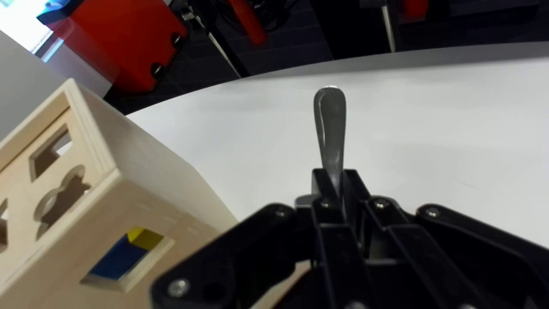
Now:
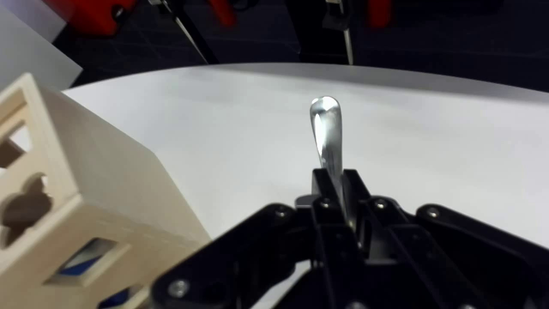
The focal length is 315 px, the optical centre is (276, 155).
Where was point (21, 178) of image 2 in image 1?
[61, 176]
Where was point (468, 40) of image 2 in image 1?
hidden
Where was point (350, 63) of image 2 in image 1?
[392, 51]
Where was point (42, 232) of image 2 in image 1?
[78, 213]
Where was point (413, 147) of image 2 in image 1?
[483, 120]
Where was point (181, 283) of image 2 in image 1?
on the gripper
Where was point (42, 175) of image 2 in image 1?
[80, 168]
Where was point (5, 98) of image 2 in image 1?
[50, 105]
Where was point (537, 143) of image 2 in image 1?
out of view
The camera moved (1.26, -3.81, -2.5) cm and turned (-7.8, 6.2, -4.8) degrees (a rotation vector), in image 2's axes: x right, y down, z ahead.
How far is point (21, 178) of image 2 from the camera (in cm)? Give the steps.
Same point in image 1: (61, 176)
Lens distortion: small
Without the rotation = (61, 176) rotated by (7.8, -6.2, 4.8) degrees = (6, 112)
Disparity in y = 112 − 178 = -66 px
Pixels from centre = 112 − 155 = -43 px
Depth = (focal length × move down − pixels from centre × move ahead) ÷ disparity = (315 × (-3.81) − (-43) × (-2.5)) ÷ (-66) = (-1200.15 − 107.5) ÷ (-66) = -1307.65 ÷ (-66) = 19.8 cm
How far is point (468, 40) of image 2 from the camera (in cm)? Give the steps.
Same point in image 1: hidden, so can't triangulate
Depth by eye ≈ 109.9 cm
